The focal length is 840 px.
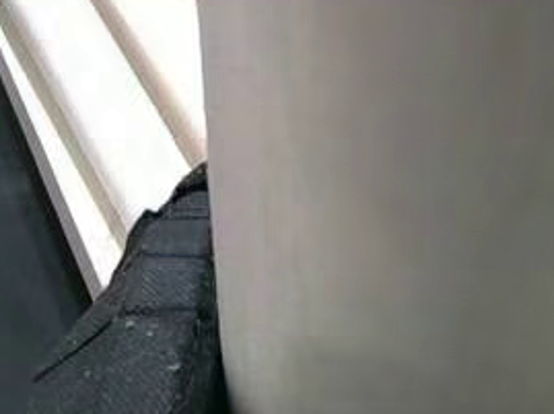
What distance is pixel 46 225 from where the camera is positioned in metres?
0.307

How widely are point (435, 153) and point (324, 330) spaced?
0.014 meters

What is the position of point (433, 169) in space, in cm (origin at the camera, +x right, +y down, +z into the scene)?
(1.0, -0.2, 5.2)

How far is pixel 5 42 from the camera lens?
31.6 centimetres

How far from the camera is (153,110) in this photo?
297mm

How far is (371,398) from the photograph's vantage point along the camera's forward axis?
5.8 centimetres

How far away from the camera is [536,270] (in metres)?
0.053

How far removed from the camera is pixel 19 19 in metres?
0.338

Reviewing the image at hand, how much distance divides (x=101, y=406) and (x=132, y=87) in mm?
251

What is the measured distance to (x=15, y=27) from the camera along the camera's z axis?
341mm

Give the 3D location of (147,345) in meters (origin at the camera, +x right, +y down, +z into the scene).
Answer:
(-0.010, 0.010, 0.066)

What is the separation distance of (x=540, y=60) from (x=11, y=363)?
0.803 feet

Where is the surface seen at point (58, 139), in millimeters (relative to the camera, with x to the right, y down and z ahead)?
(-73, -23, 285)

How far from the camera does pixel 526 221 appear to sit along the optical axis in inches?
2.06

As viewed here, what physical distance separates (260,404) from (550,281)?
0.024m

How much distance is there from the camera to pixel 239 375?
66mm
